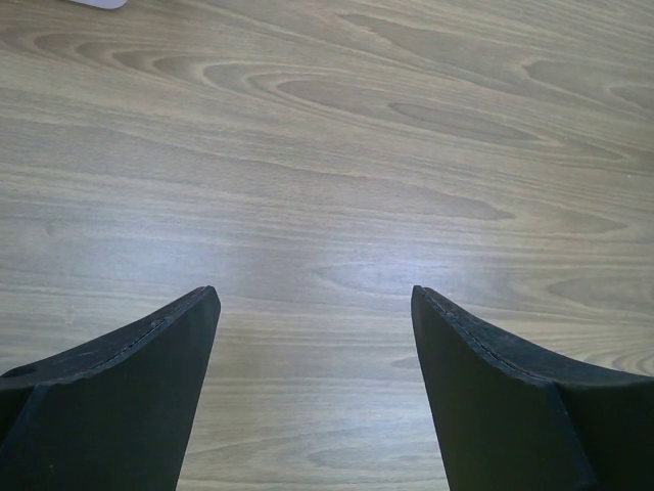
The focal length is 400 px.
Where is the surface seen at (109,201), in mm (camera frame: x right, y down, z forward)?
(-150, -34, 271)

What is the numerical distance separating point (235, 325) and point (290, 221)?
8.6 centimetres

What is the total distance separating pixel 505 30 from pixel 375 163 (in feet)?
0.667

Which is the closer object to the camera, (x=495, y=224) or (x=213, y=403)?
(x=213, y=403)

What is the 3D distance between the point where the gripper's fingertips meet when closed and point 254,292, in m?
0.149

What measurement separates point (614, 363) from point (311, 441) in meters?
0.293

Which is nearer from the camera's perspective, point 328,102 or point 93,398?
point 93,398

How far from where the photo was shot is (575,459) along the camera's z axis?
0.056 metres

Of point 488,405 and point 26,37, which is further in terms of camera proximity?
point 26,37

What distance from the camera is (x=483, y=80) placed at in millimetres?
370

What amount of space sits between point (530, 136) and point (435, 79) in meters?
0.108

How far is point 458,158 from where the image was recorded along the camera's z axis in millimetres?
351

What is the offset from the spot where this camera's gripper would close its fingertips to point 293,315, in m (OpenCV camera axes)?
(-0.021, 0.031, 0.145)

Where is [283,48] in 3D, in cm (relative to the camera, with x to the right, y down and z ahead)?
(-3.7, -16.3, 32.0)

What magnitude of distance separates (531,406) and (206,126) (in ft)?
0.947

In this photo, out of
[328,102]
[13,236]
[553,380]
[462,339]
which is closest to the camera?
[553,380]

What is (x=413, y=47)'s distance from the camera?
0.354 metres

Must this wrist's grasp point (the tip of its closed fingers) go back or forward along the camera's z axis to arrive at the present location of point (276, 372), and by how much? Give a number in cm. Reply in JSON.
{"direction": "forward", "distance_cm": 13.7}

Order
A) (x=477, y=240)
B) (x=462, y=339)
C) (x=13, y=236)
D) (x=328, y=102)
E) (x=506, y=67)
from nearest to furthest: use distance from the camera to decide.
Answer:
(x=462, y=339), (x=13, y=236), (x=328, y=102), (x=477, y=240), (x=506, y=67)

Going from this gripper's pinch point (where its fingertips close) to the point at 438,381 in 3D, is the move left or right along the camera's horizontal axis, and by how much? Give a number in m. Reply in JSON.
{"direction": "right", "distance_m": 0.037}

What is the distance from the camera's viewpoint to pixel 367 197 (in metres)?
0.323

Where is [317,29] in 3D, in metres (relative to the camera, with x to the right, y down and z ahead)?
(-0.010, -0.185, 0.331)

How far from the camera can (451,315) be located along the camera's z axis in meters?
0.110

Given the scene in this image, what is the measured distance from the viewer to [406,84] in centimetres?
34.6

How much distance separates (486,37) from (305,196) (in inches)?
9.60

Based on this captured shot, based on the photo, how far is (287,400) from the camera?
11.26 inches

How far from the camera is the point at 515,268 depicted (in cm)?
35.2
